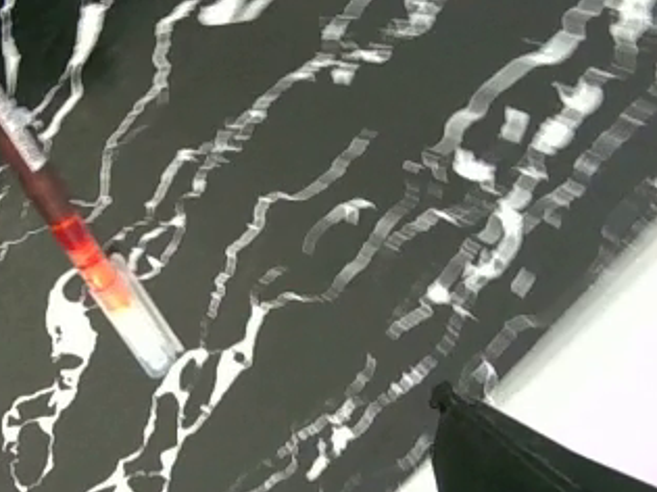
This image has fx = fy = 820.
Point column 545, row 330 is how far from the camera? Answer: Around 36.1 centimeters.
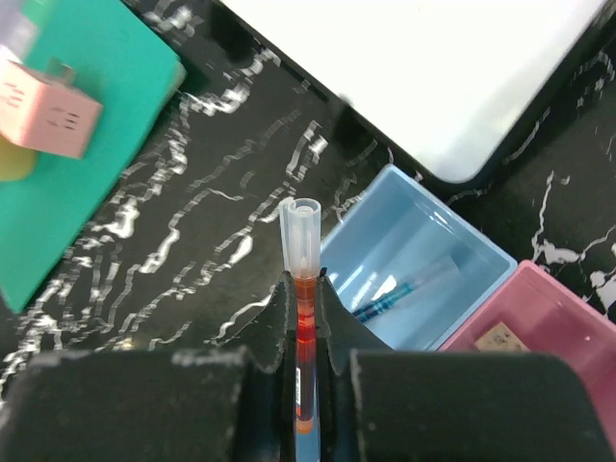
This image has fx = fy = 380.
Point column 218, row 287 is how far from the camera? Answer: Around 30.1 centimeters.
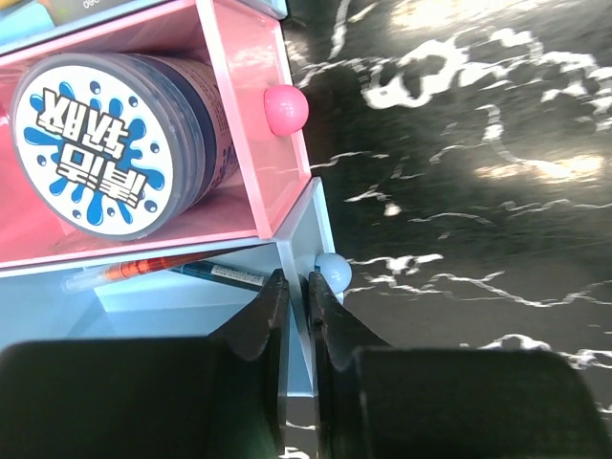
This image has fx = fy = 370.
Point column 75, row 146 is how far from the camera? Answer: Around 12.4 centimeters.
